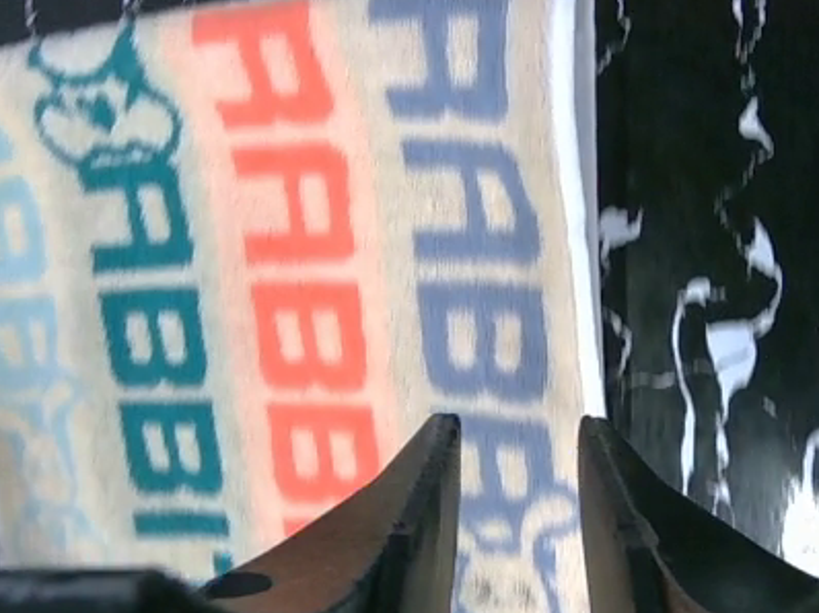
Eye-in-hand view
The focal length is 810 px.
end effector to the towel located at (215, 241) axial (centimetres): 10.9
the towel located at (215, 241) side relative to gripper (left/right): left
